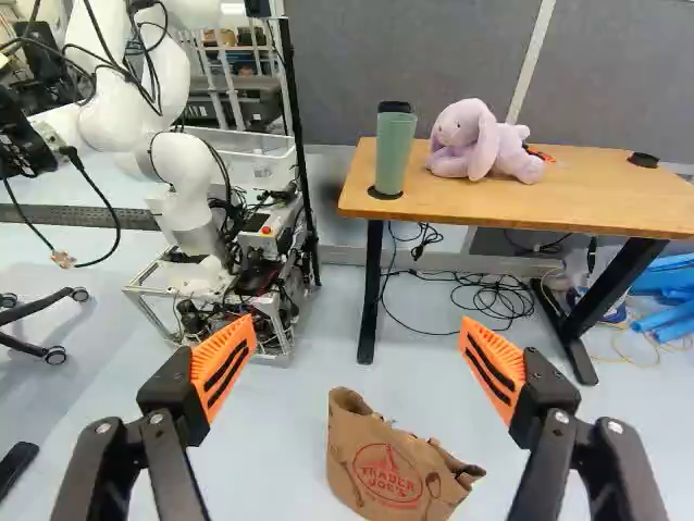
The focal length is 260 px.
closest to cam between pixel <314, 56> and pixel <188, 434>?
pixel <188, 434>
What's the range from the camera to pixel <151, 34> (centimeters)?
54.8
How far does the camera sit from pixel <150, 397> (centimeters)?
10.9
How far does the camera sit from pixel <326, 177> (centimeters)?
122.8
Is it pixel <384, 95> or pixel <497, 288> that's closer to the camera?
pixel <384, 95>
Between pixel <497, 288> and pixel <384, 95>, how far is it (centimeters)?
105.8
